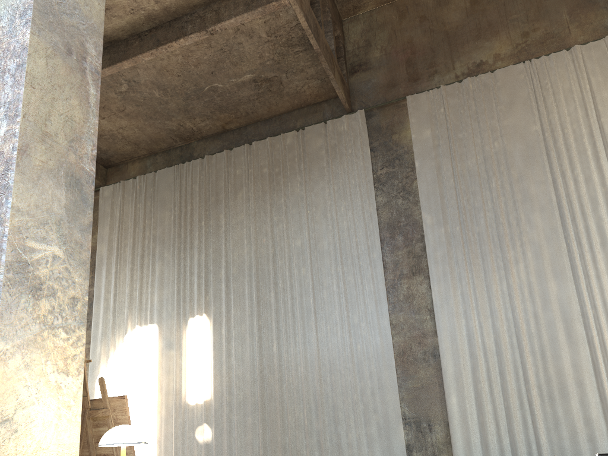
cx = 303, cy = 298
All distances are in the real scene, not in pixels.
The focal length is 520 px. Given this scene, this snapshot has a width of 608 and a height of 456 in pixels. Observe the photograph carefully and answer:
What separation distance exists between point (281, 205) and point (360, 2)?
5.39m

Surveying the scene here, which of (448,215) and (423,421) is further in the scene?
(448,215)

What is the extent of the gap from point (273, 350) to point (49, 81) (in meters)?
8.56

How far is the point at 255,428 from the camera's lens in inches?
437

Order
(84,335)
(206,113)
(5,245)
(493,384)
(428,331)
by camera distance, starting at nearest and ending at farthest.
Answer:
1. (5,245)
2. (84,335)
3. (493,384)
4. (428,331)
5. (206,113)

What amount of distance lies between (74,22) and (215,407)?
9.03 metres

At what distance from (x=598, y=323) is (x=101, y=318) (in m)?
11.2

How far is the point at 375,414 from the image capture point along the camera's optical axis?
33.6ft

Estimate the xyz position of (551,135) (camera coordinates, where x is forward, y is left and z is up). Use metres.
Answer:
(10.36, -4.91, 3.23)

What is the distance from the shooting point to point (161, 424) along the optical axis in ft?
39.3

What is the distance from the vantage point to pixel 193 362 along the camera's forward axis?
12.1 metres

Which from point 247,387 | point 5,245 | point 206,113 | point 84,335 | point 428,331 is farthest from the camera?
point 206,113

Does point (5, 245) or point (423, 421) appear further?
point (423, 421)

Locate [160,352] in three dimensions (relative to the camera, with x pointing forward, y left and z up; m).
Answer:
(12.48, 3.43, -1.29)

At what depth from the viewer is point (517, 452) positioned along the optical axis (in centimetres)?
908

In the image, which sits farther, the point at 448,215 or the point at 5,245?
the point at 448,215

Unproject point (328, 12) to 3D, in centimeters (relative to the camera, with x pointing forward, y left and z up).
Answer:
(1195, -56, 655)

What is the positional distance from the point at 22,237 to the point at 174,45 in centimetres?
855

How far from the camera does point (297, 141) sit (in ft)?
41.3

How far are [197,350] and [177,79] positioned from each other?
20.2 ft

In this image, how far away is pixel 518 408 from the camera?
30.7 ft

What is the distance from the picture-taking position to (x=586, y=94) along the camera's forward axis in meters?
10.3

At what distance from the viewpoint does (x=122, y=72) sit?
11407mm
